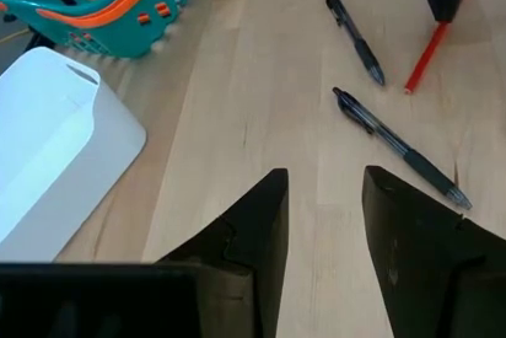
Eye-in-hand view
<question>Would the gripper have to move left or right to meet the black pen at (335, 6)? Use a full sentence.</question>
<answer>Aligning the TCP with the black pen at (335, 6) requires a shift to the right.</answer>
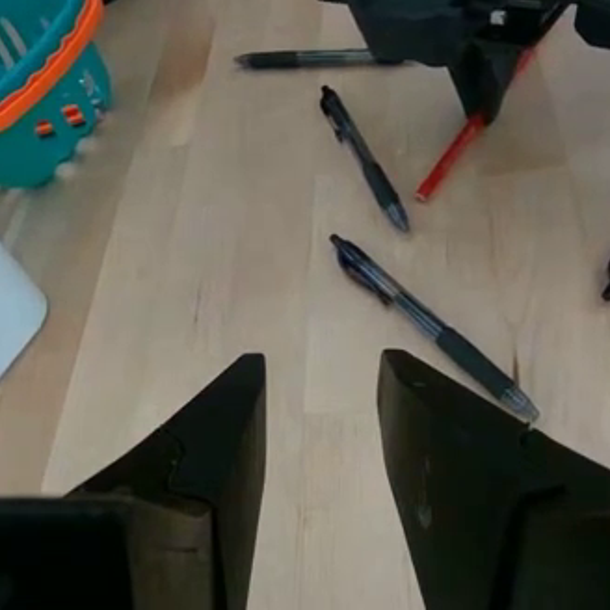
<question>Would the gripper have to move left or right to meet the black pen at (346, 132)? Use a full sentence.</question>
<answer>Aligning the TCP with the black pen at (346, 132) requires a shift to the right.</answer>
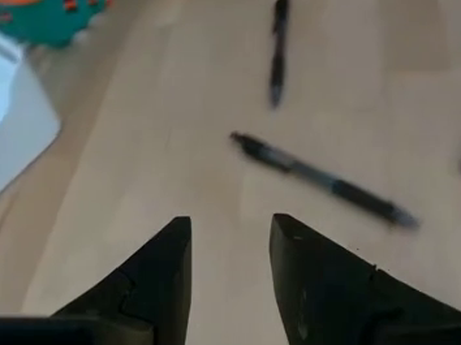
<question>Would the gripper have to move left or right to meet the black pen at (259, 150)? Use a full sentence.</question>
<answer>Aligning the TCP with the black pen at (259, 150) requires a shift to the right.</answer>
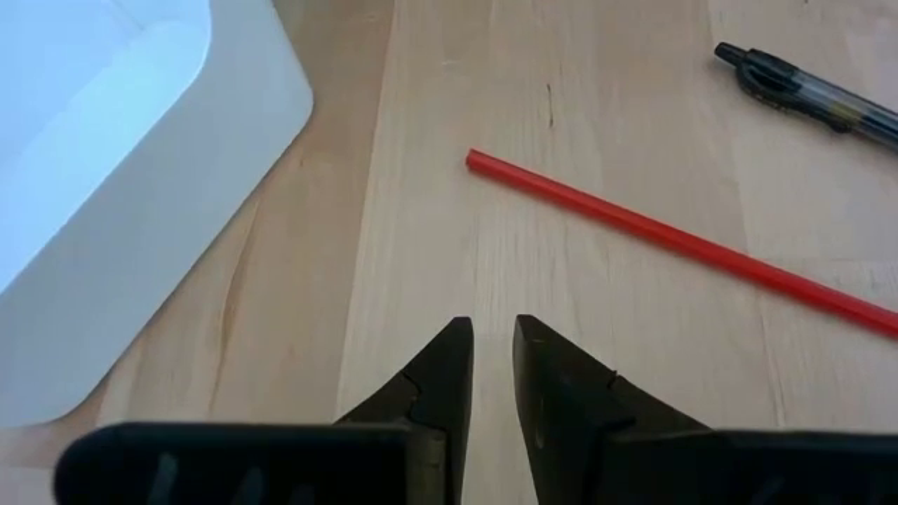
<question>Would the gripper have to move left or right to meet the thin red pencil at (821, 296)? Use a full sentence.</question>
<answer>Aligning the TCP with the thin red pencil at (821, 296) requires a shift to the right.</answer>
